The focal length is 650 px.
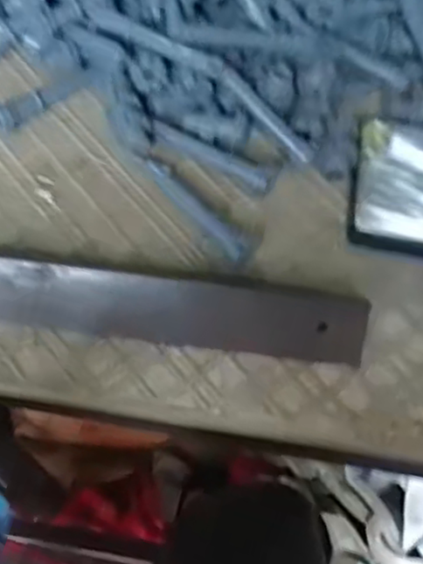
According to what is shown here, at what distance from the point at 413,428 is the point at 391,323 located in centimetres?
6.3

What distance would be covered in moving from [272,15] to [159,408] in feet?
0.884

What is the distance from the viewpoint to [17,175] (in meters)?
0.406

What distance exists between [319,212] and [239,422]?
0.484 ft

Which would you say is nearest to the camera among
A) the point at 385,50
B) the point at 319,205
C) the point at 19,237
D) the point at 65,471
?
the point at 19,237

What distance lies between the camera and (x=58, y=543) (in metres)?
0.946

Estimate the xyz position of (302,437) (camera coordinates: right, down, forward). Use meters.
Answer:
(0.048, 0.085, 0.350)

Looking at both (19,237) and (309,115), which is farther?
(309,115)

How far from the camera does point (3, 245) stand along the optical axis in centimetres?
38.3

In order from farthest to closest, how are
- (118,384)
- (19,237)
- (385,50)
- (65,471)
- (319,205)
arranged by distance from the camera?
1. (65,471)
2. (385,50)
3. (319,205)
4. (19,237)
5. (118,384)

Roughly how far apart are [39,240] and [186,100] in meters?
0.130

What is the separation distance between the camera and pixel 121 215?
0.401 meters

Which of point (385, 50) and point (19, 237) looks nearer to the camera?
point (19, 237)

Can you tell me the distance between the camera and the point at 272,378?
1.182 ft

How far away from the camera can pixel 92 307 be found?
35.2 cm

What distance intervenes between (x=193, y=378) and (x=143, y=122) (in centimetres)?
17.1

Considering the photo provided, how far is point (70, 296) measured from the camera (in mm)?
347

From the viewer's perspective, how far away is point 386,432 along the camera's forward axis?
0.355 meters

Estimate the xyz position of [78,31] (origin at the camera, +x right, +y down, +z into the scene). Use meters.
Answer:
(-0.088, -0.156, 0.438)

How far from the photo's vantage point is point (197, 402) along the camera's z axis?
34.8 centimetres

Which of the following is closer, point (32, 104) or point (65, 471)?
point (32, 104)

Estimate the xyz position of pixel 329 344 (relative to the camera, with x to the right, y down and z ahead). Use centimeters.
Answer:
(6.3, 3.7, 36.7)

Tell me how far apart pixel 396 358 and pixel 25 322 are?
0.208 meters
